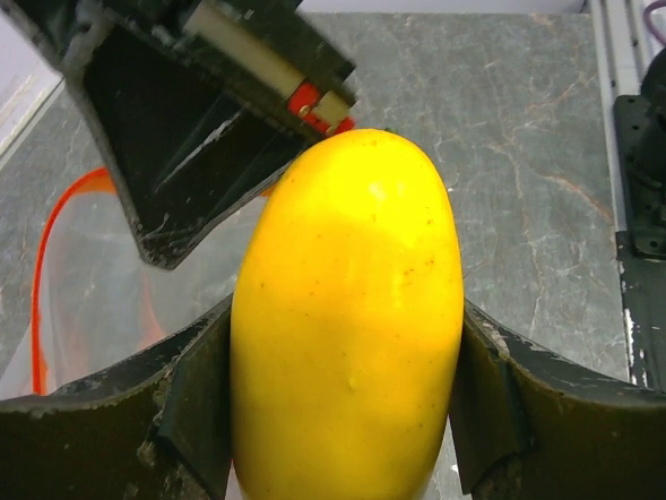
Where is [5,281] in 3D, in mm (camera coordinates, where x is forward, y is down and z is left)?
(470, 32, 342)

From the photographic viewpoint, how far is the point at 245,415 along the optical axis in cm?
10.4

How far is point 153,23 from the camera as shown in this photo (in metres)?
0.10

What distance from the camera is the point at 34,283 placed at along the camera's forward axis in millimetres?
448

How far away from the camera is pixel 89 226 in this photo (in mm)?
490

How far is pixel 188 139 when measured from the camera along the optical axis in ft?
0.43

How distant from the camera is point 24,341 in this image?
42.9cm

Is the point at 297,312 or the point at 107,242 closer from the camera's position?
the point at 297,312

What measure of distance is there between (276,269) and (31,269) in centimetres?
48.4

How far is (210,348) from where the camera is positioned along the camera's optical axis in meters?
0.10

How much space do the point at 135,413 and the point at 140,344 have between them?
1.231ft

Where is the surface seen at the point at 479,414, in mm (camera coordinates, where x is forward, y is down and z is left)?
(98, 37, -33)

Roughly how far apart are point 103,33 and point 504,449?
12.3 centimetres

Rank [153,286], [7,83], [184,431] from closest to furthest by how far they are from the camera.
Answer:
[184,431]
[153,286]
[7,83]

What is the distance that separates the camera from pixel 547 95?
0.49m

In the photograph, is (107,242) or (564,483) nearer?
(564,483)

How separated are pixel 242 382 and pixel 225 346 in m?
0.01
